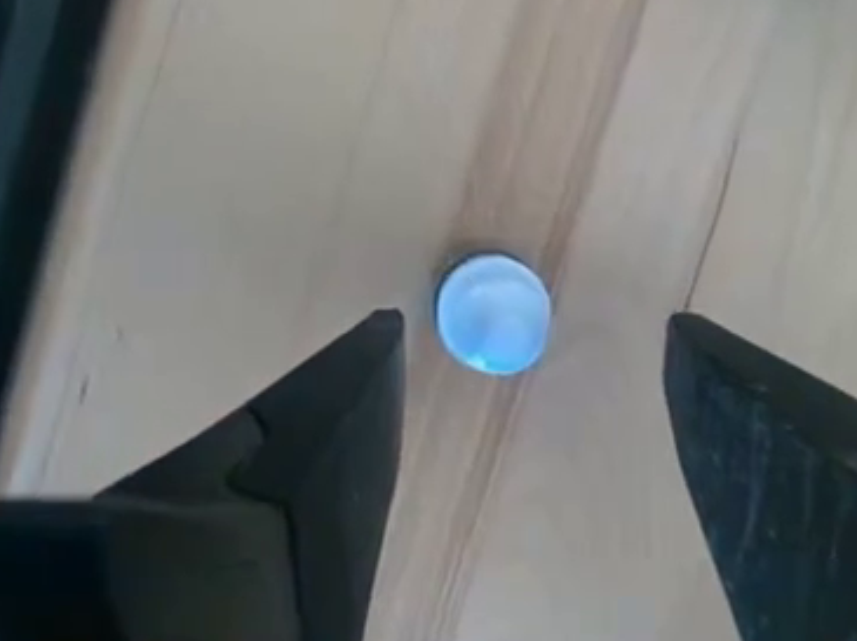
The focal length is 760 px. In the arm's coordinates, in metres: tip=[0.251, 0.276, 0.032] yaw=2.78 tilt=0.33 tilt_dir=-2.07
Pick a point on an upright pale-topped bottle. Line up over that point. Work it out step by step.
Upright pale-topped bottle: at (491, 311)
Where the gripper would land: (537, 358)
Offset right in the image ~ -0.007 m
Offset up in the image ~ 0.007 m
Image right, in the arm's axes = (cos(yaw), sin(yaw)) = (cos(2.78), sin(2.78)) = (-0.935, 0.354)
Image up, in the arm's axes = (-sin(yaw), cos(yaw)) = (-0.354, -0.935)
Move = offset right * image right + offset up * image up = -0.007 * (-0.935, 0.354) + 0.007 * (-0.354, -0.935) = (0.004, -0.009) m
Target = tip + move = (0.251, 0.276) + (0.004, -0.009) = (0.255, 0.267) m
Length of the move = sqrt(0.004**2 + (-0.009)**2) = 0.010 m
Lined up before the move (within 0.02 m)? 0.010 < 0.02, so yes
